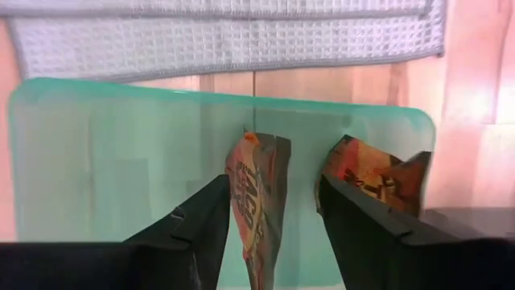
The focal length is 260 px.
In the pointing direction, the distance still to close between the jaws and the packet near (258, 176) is 2.3 cm.
